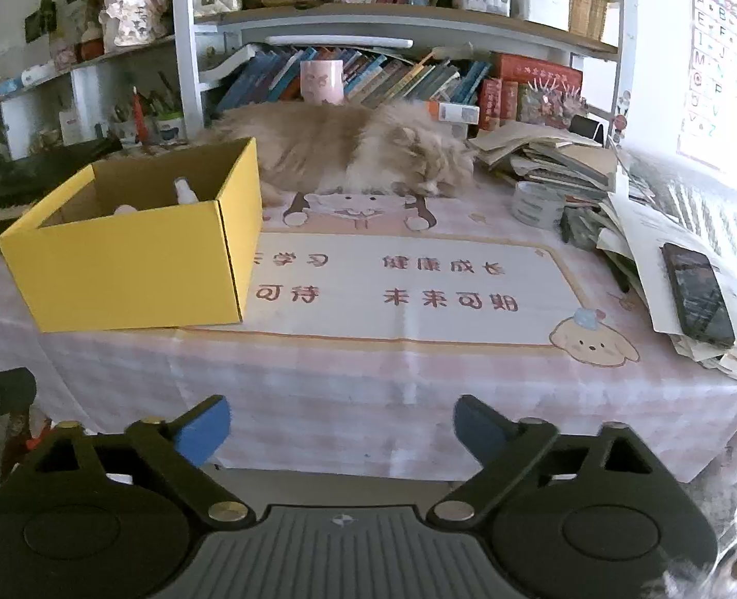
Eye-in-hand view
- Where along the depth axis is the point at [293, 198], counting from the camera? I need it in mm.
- approx. 560 mm
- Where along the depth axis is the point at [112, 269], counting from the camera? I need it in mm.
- approx. 270 mm
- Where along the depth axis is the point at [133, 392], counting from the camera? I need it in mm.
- approx. 336 mm
